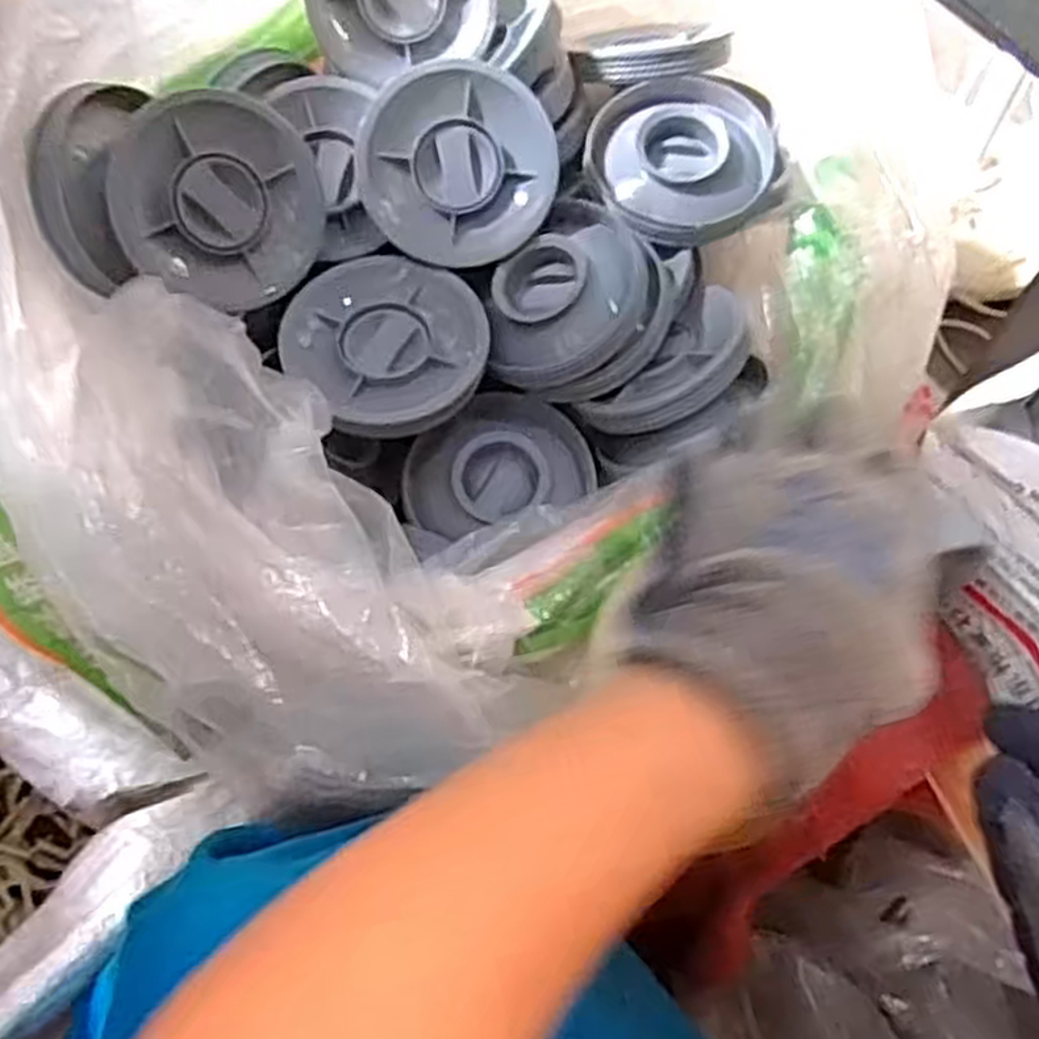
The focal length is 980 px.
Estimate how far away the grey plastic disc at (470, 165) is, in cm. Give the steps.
Edge pixels: (457, 60), (457, 270)
Real size ≈ 14.7 cm
Size in pixels = 270 − 60 = 210 px
Distance from the camera = focal length × real size ÷ size in pixels = 980 × 14.7 ÷ 210 = 68.6 cm
